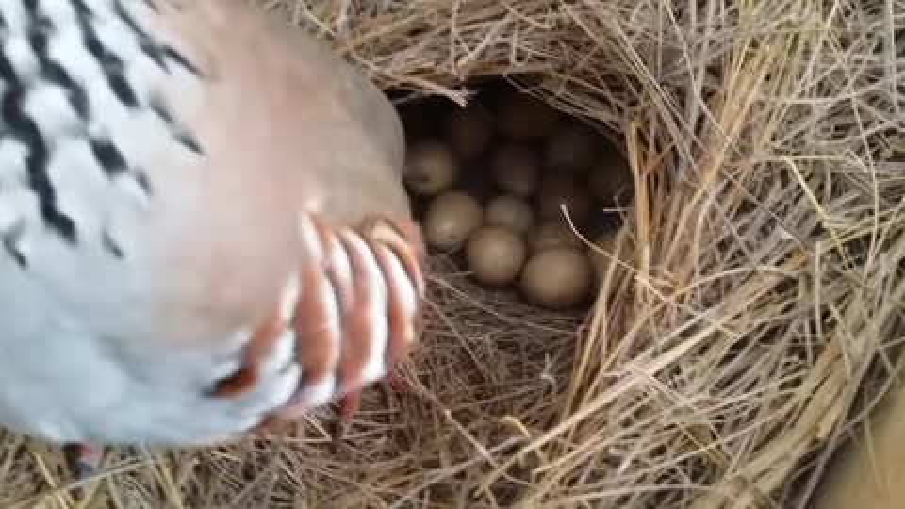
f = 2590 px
the egg shell at 494,255 to the cluster of eggs at 519,197 straight line: 5 centimeters
farther target (the spot at 734,16, the spot at 295,400): the spot at 734,16
sensor-to-brown egg at 557,278 distance: 134 centimeters
the egg shell at 494,255 depth: 136 centimeters
depth reading for the cluster of eggs at 519,197: 140 centimeters
the spot at 221,100 camera range: 105 centimeters
the spot at 432,417 depth from viewpoint: 130 centimeters
3D distance between the brown egg at 557,278 and the spot at 221,100: 33 centimeters
